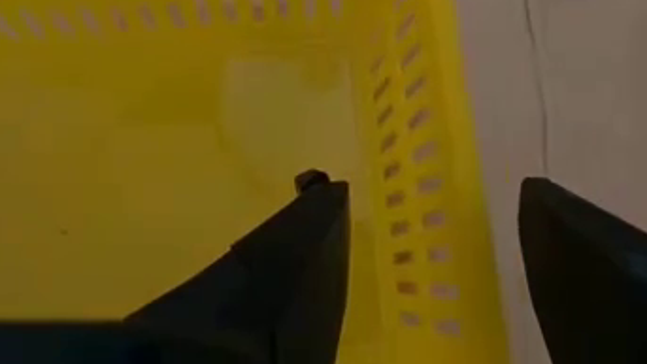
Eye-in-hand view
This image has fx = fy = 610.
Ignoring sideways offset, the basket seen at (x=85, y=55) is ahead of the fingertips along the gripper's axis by 0.070 m.
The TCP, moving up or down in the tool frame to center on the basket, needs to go 0.010 m up.
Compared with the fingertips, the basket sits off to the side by 0.096 m to the left.
